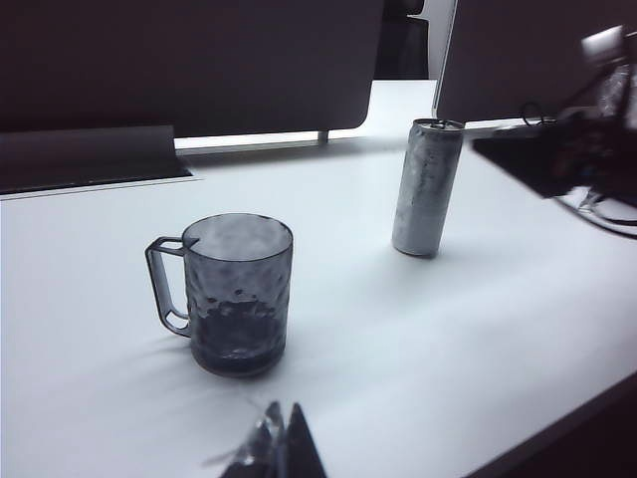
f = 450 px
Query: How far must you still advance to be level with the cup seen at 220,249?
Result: roughly 23 centimetres
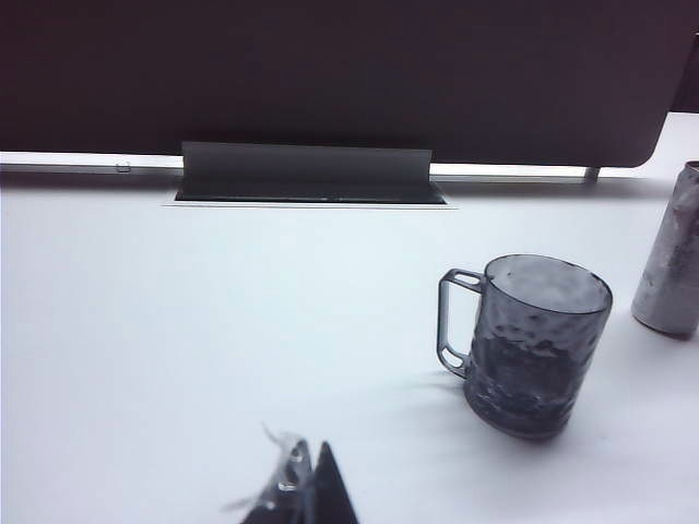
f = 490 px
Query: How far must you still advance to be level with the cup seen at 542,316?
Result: roughly 17 centimetres
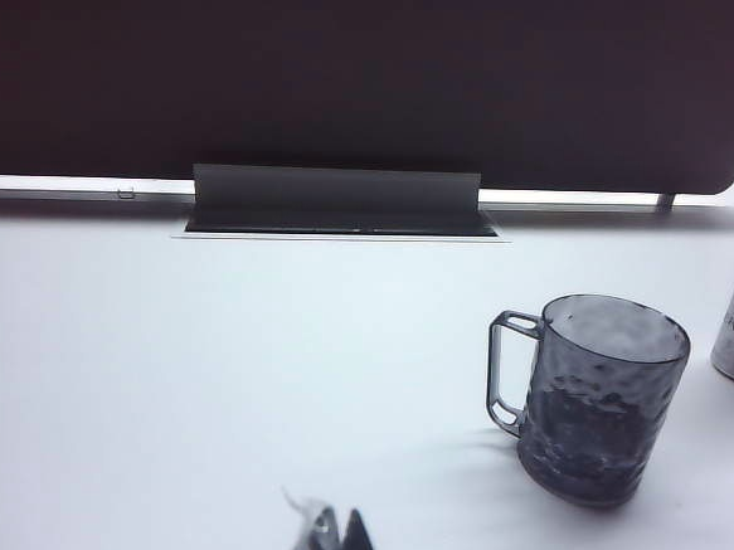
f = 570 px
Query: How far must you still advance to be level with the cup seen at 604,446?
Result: roughly 17 centimetres
